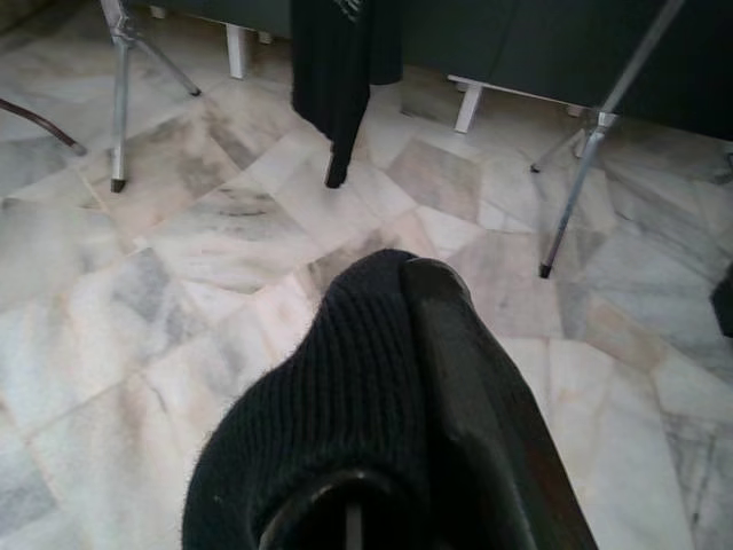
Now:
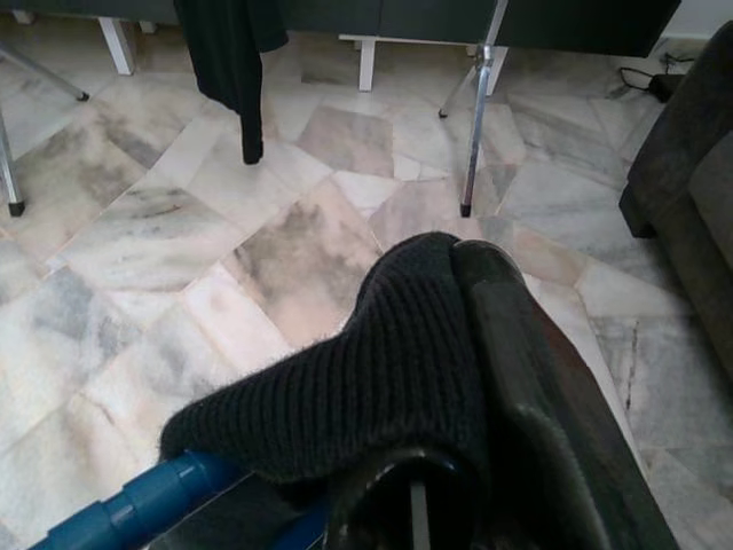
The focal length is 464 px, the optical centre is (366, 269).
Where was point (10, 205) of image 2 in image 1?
[113, 181]
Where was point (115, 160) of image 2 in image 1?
[213, 156]
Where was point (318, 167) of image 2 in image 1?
[404, 199]
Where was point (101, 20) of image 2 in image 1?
[227, 25]
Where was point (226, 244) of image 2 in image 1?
[302, 257]
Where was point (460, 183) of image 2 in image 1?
[544, 242]
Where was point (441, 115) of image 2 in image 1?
[534, 169]
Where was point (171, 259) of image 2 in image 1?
[248, 261]
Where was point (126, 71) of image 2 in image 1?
[238, 75]
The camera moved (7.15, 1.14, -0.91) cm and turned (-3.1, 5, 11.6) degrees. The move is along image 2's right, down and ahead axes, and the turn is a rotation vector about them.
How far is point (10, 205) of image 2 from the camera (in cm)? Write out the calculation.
Match in image 1: (113, 181)
Lens distortion: small
Without the rotation = (113, 181) rotated by (3.1, -5, -11.6) degrees = (39, 210)
Shift in x = 39 - 10 = 29 px
Pixels from centre = 39 - 366 = -327 px
Depth = (focal length × move right - pixels from centre × move ahead) / shift = (464 × 7.15 - (-327) × (-0.91)) / 29 = (3317.6 - 297.57) / 29 = 3020.03 / 29 = 104.1 cm
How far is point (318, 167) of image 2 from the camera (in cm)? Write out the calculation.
Match in image 1: (404, 199)
Lens distortion: small
Without the rotation = (404, 199) rotated by (3.1, -5, -11.6) degrees = (346, 171)
Shift in x = 346 - 318 = 28 px
Pixels from centre = 346 - 366 = -20 px
Depth = (focal length × move right - pixels from centre × move ahead) / shift = (464 × 7.15 - (-20) × (-0.91)) / 28 = (3317.6 - 18.2) / 28 = 3299.4 / 28 = 117.8 cm
